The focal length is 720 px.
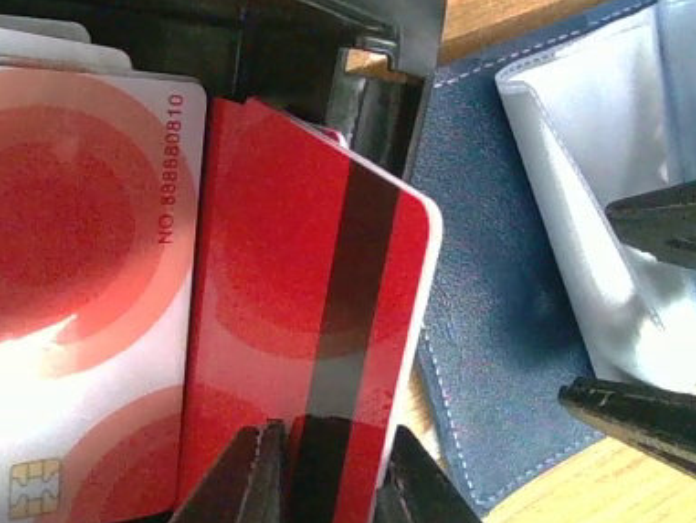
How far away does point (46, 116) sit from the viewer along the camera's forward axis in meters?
0.101

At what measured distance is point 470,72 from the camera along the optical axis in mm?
146

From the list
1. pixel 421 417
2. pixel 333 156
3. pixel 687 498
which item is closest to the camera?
pixel 333 156

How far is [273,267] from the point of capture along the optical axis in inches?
3.85

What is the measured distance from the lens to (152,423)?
12.6 centimetres

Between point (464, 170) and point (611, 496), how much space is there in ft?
0.344

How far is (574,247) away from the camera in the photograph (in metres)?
0.149

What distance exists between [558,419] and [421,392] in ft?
0.126

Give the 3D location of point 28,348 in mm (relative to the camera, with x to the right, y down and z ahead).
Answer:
(-50, 14, 111)

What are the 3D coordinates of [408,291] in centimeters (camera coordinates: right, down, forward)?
(0.6, 0.3, 7.3)

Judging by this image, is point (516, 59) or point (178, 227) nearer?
point (178, 227)

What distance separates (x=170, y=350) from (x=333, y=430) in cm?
4.8

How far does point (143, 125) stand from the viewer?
109 millimetres

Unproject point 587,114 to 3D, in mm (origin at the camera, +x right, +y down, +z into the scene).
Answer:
(52, -32, 156)

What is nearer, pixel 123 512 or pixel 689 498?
pixel 123 512

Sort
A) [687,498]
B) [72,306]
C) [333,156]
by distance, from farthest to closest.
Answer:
[687,498]
[72,306]
[333,156]

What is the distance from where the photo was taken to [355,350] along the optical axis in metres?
0.081

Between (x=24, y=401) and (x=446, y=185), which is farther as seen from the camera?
(x=446, y=185)

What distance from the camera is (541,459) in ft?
0.599

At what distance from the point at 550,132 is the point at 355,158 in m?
0.074

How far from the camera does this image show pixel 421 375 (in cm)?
16.4

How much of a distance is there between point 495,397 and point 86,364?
0.096 m
